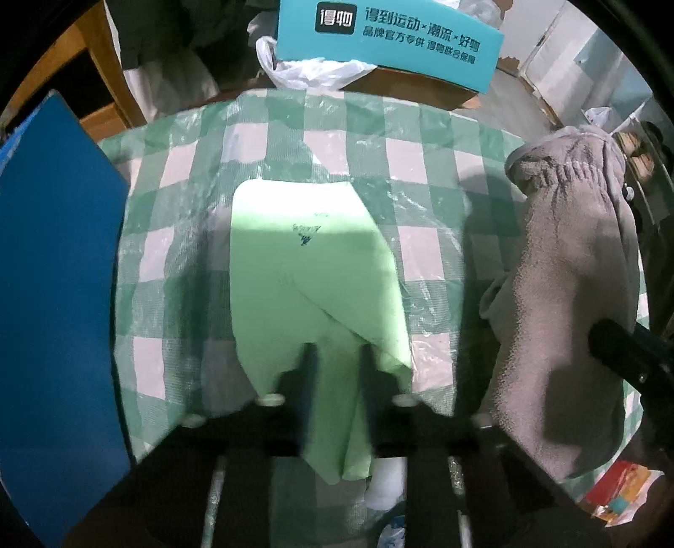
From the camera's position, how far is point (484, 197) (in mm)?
171

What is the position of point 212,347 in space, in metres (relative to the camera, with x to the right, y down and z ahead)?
(-0.060, 0.030, 0.112)

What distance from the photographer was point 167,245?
0.422 ft

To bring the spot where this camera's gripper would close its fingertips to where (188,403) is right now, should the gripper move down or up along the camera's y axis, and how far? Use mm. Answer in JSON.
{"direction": "down", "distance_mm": 26}

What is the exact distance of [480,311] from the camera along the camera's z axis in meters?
0.152

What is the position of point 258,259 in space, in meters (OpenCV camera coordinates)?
(-0.039, -0.013, 0.128)

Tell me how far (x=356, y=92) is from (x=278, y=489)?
471 millimetres

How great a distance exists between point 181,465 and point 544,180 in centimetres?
19.2

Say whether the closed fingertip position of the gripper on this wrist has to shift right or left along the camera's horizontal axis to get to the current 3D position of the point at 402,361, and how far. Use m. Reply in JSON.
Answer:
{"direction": "right", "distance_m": 0.036}

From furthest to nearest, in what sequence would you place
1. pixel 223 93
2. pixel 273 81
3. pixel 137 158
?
1. pixel 223 93
2. pixel 273 81
3. pixel 137 158

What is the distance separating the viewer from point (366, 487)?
116 mm

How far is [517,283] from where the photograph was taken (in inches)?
4.16

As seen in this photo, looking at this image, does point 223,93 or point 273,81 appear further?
point 223,93

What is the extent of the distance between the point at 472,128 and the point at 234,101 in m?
0.192

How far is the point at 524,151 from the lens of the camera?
0.099 metres

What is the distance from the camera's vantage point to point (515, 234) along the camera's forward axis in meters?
0.172

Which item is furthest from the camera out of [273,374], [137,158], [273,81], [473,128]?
[273,81]

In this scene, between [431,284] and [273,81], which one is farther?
[273,81]

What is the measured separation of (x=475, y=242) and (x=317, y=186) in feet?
0.381

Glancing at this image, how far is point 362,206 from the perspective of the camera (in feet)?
0.483

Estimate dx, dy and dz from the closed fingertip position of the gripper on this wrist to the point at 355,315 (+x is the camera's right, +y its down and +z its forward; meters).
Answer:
(0.010, -0.019, 0.001)

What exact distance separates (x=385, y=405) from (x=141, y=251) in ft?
0.543

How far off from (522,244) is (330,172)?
0.118m

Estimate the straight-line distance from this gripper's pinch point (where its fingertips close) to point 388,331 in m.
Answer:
0.029

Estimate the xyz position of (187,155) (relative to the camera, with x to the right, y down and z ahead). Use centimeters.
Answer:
(-10.5, -9.1, 14.4)

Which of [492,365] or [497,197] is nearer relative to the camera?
[492,365]

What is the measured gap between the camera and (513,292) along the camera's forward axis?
0.352 feet
